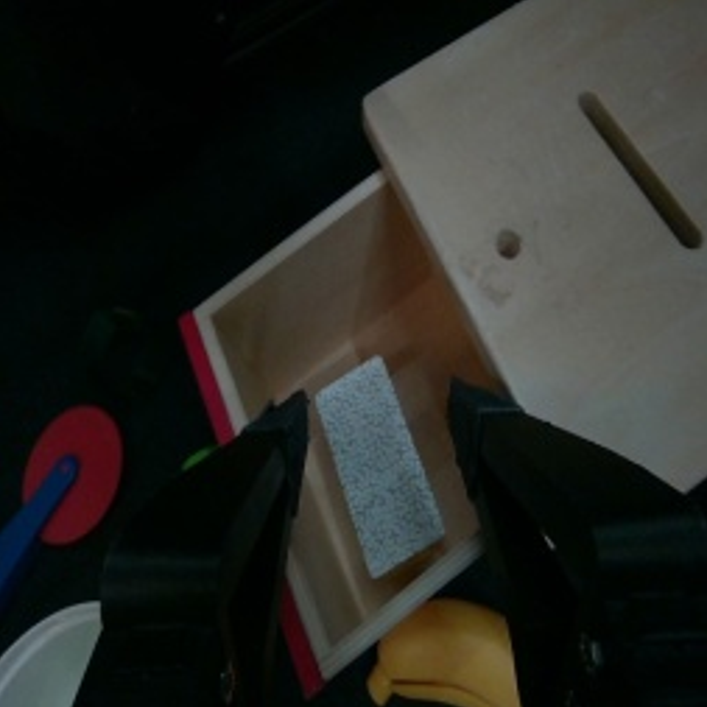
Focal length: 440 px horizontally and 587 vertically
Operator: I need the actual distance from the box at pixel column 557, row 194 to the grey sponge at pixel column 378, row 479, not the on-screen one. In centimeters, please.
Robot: 11.8 centimeters
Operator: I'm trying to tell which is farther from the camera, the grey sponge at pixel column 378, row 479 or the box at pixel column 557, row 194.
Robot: the grey sponge
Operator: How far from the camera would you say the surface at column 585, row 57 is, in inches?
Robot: 7.1 inches
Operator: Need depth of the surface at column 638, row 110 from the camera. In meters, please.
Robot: 0.170 meters
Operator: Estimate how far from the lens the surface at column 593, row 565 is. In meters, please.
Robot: 0.074 meters
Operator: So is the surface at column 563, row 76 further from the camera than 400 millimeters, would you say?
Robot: no
